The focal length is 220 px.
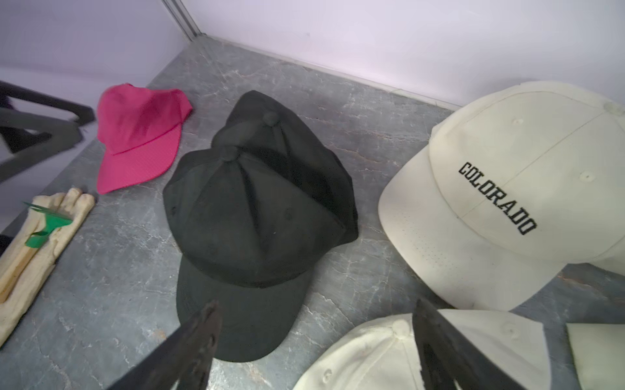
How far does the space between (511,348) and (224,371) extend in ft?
0.907

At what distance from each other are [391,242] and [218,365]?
0.247 meters

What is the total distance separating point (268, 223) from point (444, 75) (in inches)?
11.99

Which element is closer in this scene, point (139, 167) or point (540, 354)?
point (540, 354)

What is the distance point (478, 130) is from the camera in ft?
0.762

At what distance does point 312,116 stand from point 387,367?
33.4 cm

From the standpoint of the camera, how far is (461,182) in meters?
0.246

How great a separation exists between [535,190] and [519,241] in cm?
4.4

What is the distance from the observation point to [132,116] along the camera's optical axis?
39.8cm

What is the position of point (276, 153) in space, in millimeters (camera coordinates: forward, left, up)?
(204, 35, 32)

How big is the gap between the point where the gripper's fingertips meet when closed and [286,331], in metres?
0.183

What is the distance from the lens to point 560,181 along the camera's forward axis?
17.6 cm

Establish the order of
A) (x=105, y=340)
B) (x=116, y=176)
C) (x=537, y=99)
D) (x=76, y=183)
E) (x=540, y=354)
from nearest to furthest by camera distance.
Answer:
1. (x=540, y=354)
2. (x=537, y=99)
3. (x=105, y=340)
4. (x=116, y=176)
5. (x=76, y=183)

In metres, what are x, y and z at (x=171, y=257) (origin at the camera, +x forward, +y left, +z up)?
(0.329, 0.215, -0.096)

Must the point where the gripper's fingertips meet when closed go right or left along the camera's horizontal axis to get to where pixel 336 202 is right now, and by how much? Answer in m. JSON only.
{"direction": "right", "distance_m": 0.023}

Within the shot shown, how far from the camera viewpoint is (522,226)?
19.2cm

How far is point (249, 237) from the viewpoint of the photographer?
0.161m

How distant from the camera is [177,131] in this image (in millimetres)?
435

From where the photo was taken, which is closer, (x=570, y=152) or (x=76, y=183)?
(x=570, y=152)

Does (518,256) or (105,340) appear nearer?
(518,256)

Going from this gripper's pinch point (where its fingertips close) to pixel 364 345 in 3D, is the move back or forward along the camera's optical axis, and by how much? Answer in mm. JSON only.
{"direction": "forward", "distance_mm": 94}

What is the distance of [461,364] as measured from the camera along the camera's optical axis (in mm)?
65

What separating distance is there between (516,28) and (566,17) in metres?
0.035

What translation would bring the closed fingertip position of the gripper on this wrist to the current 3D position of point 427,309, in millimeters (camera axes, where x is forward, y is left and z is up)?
(-10, -44, 7)

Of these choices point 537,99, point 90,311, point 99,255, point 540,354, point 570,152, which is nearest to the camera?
point 540,354

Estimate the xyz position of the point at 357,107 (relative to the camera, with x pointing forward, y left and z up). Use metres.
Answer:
(0.371, -0.074, 0.130)

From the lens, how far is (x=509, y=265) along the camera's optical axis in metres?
0.209
